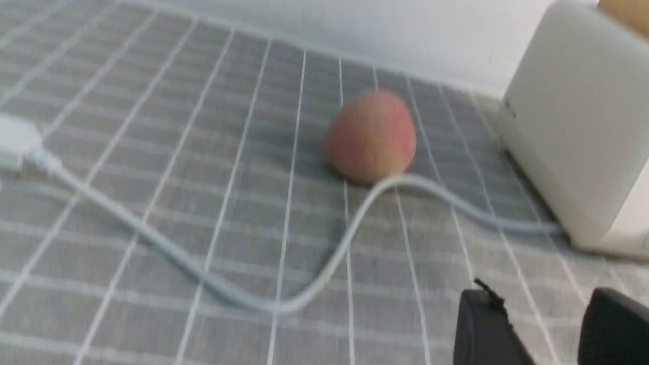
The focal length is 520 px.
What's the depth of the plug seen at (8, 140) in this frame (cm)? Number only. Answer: 35
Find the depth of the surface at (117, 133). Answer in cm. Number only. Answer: 44
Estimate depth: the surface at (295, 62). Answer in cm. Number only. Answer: 68
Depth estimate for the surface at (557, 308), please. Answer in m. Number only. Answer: 0.39
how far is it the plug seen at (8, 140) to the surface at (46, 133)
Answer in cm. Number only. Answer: 7
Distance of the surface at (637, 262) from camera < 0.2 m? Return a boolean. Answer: False
